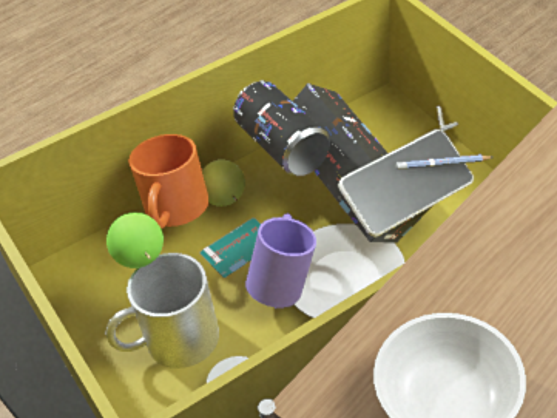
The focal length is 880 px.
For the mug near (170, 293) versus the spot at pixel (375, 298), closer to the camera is the spot at pixel (375, 298).
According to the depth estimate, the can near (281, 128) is 1.02 m from the camera.
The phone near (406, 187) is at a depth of 1.00 m.
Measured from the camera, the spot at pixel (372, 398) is 0.52 m away.
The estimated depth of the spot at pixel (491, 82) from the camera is 1.08 m.
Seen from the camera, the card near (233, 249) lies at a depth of 1.11 m.
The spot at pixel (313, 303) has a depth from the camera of 1.04 m.
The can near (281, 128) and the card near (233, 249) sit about 0.18 m from each other.
